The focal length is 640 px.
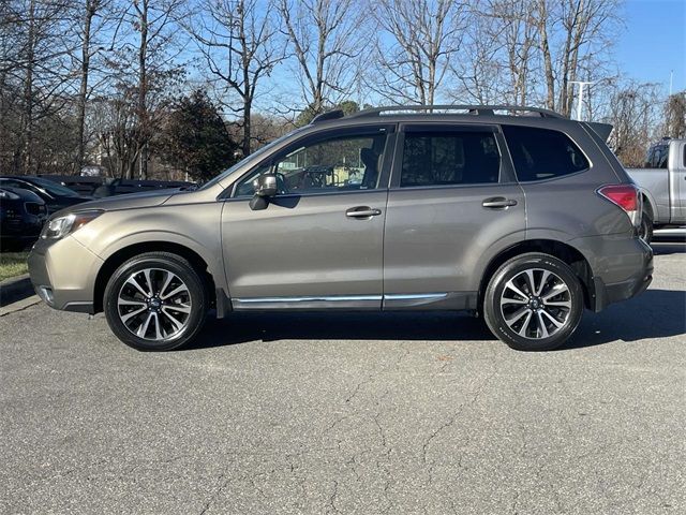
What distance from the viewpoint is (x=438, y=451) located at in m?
3.56

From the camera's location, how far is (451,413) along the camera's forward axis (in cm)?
408

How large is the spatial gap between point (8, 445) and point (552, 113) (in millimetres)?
4969

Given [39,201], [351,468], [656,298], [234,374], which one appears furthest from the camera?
[39,201]

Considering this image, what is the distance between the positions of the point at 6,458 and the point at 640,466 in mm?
3390

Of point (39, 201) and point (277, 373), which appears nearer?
point (277, 373)

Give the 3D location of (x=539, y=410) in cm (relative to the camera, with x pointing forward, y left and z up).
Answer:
(412, -127, -98)

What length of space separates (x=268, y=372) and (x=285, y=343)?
0.78 metres

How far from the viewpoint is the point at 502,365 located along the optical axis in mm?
5043

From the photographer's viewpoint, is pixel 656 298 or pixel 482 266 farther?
pixel 656 298

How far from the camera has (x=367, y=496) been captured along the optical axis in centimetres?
309

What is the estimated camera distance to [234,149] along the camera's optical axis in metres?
27.8

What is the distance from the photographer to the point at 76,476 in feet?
10.7

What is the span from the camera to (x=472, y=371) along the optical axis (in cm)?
489

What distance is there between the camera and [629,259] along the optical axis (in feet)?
17.5

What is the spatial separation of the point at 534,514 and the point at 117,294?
3689 mm

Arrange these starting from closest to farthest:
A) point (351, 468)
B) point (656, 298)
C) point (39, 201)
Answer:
point (351, 468), point (656, 298), point (39, 201)

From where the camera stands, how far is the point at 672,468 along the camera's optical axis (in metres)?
3.36

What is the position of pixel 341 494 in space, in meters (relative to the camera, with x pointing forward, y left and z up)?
(3.10, 0.01, -1.15)

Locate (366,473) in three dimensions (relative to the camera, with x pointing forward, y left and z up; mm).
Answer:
(3303, -119, -1116)

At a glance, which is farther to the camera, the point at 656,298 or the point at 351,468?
the point at 656,298

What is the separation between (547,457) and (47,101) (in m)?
16.3

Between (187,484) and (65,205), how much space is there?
13.2 metres
